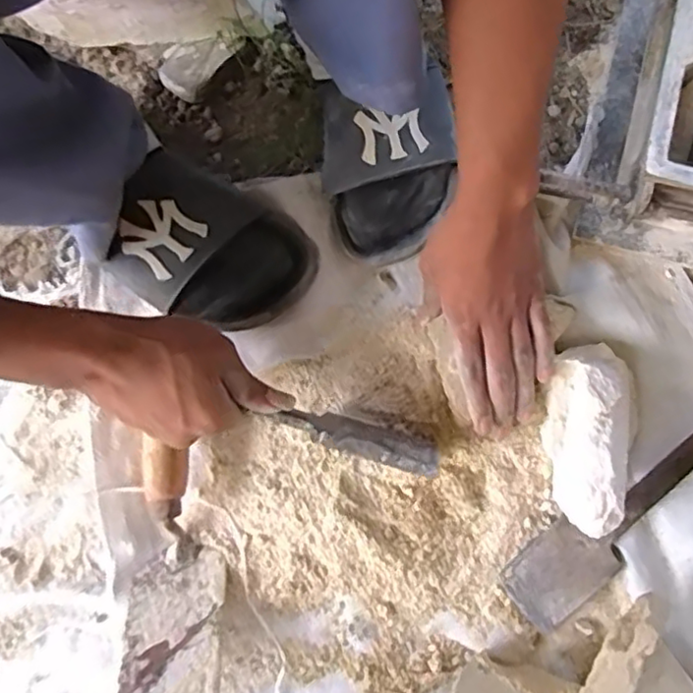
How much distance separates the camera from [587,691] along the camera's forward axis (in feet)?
1.335

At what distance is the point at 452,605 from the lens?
0.520m

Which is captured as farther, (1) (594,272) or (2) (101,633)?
(2) (101,633)

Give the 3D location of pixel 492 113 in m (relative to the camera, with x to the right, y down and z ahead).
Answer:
(0.092, -0.148, 0.366)

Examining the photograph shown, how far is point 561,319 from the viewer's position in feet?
1.602

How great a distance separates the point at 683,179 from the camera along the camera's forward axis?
0.365 meters

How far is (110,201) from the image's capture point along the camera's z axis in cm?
42.4

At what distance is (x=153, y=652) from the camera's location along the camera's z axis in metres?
0.532

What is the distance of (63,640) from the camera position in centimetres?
58.1

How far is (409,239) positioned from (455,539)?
0.239 metres

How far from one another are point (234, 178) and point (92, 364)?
0.660 ft

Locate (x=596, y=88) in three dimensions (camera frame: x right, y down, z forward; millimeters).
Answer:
(223, -231, 502)

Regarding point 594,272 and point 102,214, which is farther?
point 594,272

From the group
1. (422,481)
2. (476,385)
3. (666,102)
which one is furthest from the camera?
(422,481)

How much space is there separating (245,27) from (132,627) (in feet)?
1.526

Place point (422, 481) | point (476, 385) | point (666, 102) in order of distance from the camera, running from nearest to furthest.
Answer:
1. point (666, 102)
2. point (476, 385)
3. point (422, 481)

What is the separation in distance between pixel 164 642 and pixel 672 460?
395mm

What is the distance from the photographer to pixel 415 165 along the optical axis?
1.612 feet

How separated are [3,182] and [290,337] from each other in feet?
0.868

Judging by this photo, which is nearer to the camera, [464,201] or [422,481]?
[464,201]

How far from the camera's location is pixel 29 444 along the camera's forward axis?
590mm

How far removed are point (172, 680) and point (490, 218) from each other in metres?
0.384

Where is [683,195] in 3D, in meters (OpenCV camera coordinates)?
(0.246, -0.110, 0.411)
